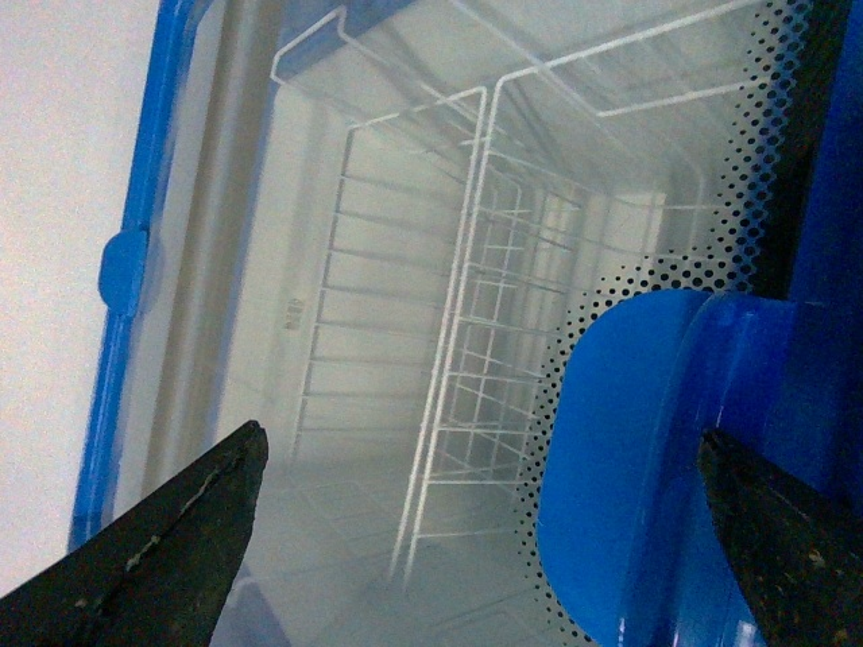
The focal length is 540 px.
**Does the handle seen at <633, 457> appear on the right-hand side relative to the gripper? (Y/N)**
Y

